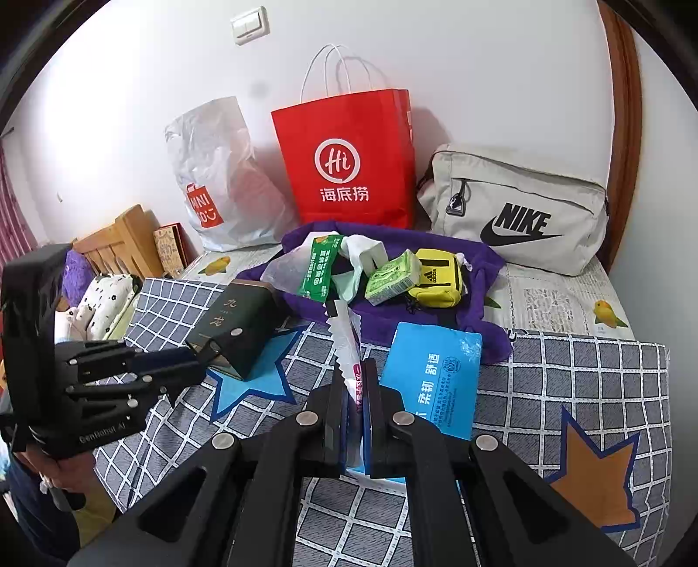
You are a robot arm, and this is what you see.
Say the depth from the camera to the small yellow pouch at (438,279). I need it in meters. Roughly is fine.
Close to 0.35 meters.
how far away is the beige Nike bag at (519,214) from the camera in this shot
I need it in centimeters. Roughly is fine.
The camera is 35 centimeters from the beige Nike bag at (519,214).
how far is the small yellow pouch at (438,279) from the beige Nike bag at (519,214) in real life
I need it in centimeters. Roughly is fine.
Close to 18 centimeters.
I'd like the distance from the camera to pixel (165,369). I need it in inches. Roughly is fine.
6 inches, roughly.
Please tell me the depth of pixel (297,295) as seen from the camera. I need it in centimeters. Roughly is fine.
Looks like 35 centimeters.
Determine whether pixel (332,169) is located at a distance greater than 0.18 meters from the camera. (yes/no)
Yes
